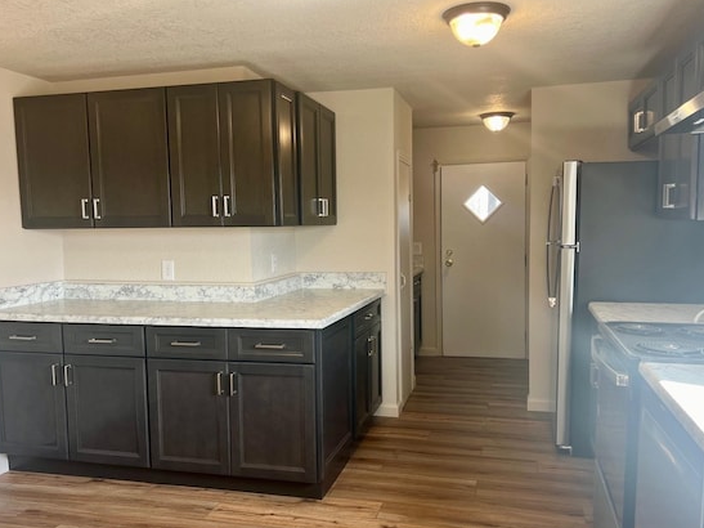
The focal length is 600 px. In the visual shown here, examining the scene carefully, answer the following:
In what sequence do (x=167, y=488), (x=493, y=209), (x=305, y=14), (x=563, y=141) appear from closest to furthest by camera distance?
(x=305, y=14)
(x=167, y=488)
(x=563, y=141)
(x=493, y=209)

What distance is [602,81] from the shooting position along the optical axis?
4.00 m

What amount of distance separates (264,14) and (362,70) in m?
1.07

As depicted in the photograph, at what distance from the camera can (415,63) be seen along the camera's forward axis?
3.51m

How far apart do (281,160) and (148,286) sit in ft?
3.86

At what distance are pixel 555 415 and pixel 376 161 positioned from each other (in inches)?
80.4

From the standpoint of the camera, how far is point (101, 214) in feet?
11.5

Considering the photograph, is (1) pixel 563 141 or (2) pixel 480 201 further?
(2) pixel 480 201

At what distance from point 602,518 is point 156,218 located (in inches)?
106

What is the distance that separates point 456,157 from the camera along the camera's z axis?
595cm

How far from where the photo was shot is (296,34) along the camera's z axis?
2957mm

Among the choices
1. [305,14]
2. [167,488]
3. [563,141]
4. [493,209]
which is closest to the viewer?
[305,14]

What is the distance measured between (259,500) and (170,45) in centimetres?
237

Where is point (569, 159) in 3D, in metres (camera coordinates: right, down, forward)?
(1.50, -0.72, 4.12)

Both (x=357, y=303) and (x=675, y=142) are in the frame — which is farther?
(x=357, y=303)

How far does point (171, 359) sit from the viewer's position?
308cm

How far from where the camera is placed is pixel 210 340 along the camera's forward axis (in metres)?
3.03

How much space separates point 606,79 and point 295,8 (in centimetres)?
234

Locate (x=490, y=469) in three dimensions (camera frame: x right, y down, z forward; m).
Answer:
(0.78, 1.16, 3.35)

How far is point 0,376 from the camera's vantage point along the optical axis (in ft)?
10.9

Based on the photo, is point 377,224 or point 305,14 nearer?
point 305,14

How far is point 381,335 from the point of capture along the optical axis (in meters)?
4.26

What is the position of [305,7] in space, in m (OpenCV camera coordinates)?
(-0.20, -1.10, 2.59)
